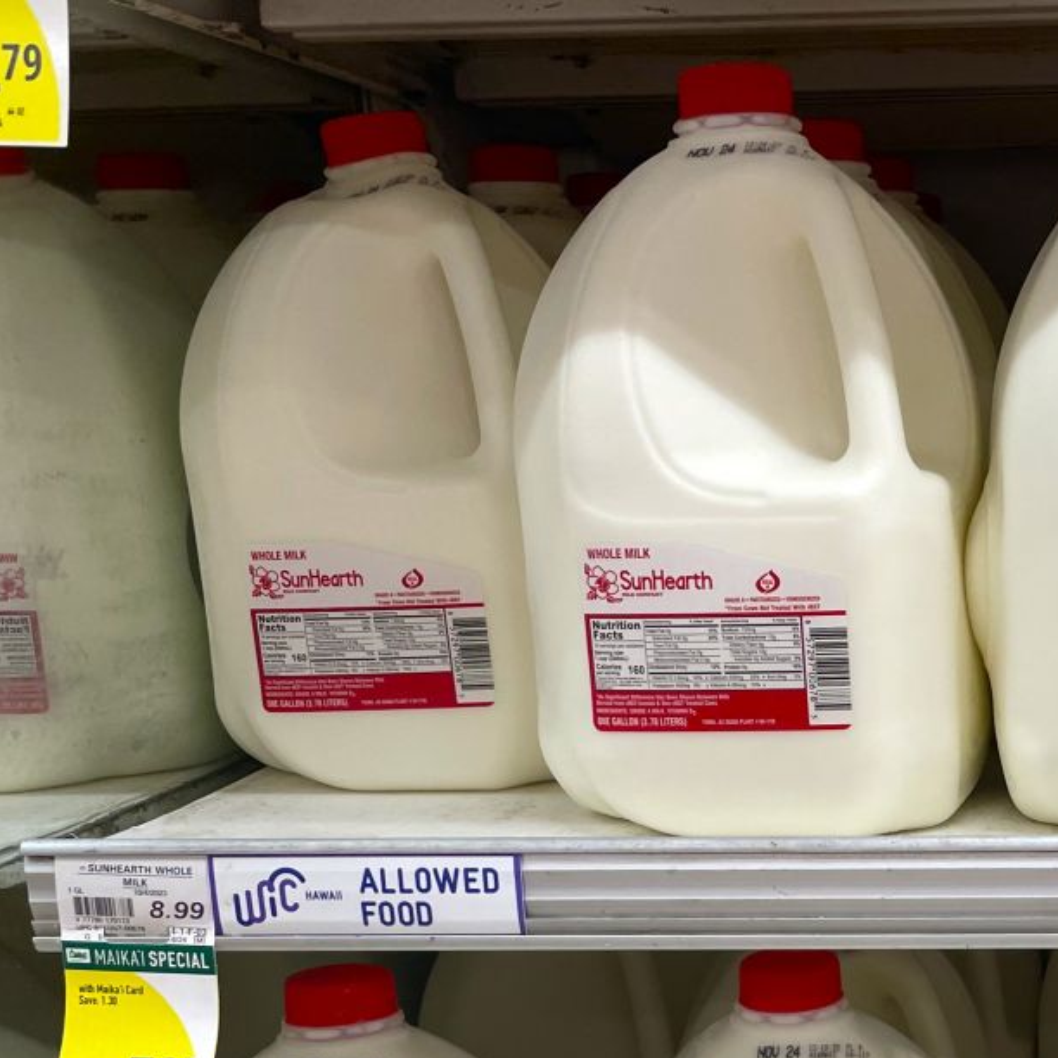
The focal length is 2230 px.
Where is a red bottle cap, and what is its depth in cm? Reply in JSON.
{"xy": [733, 90], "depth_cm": 76.6}
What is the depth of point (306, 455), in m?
0.82
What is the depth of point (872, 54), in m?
1.01
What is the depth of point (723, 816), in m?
0.77
